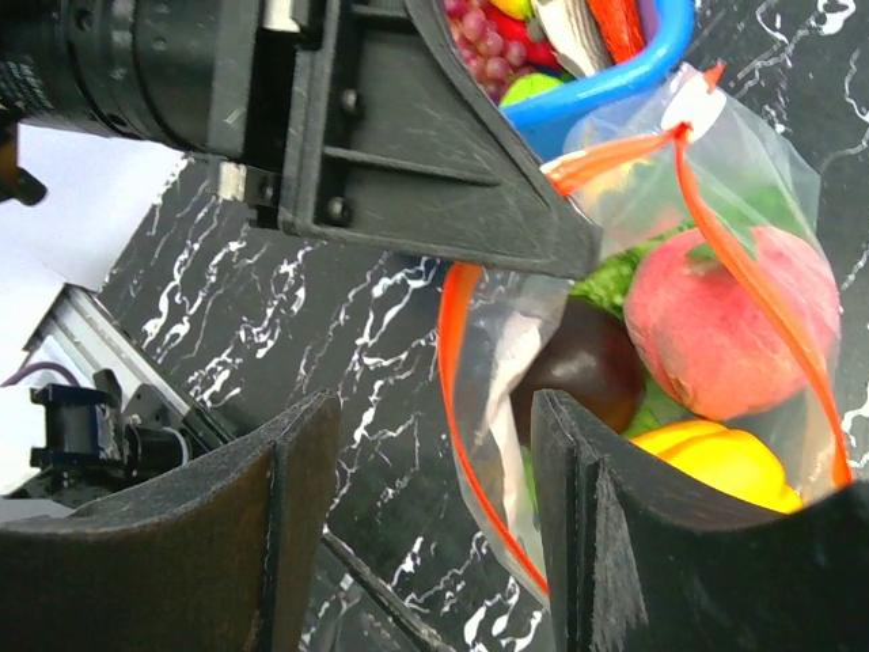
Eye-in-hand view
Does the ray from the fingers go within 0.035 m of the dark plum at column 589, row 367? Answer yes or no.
no

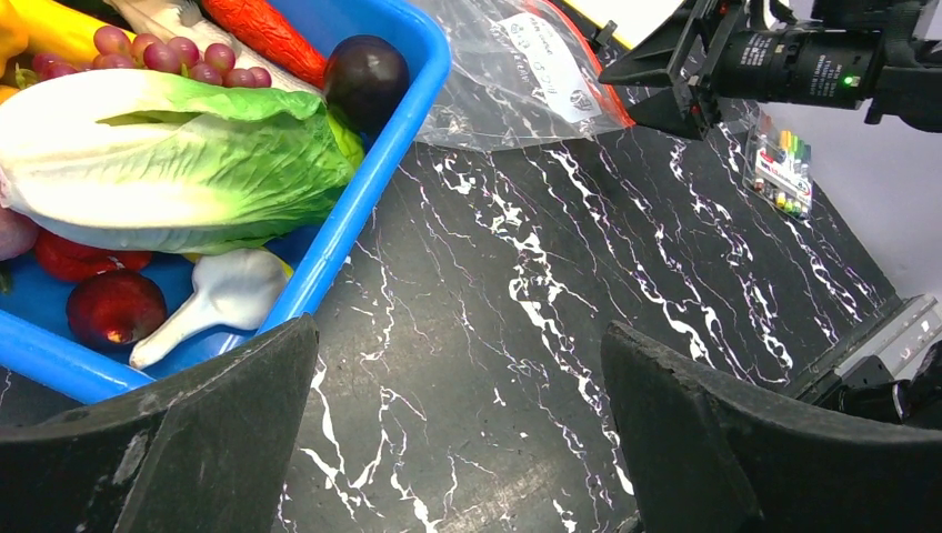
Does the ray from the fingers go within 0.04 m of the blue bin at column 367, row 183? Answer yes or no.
no

